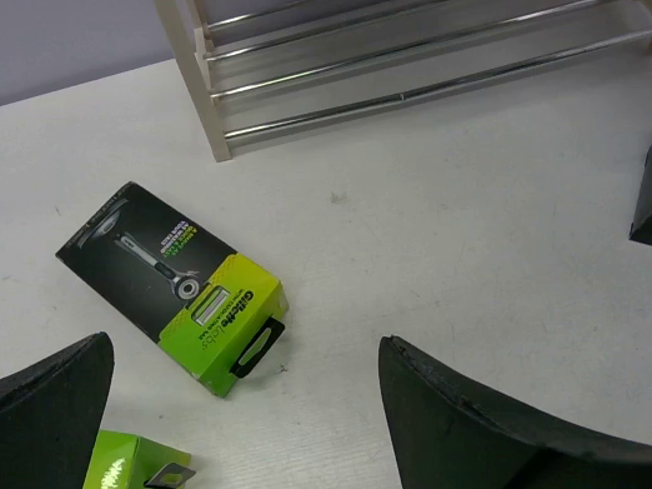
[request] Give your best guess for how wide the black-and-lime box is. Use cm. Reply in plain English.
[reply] About 9.4 centimetres.
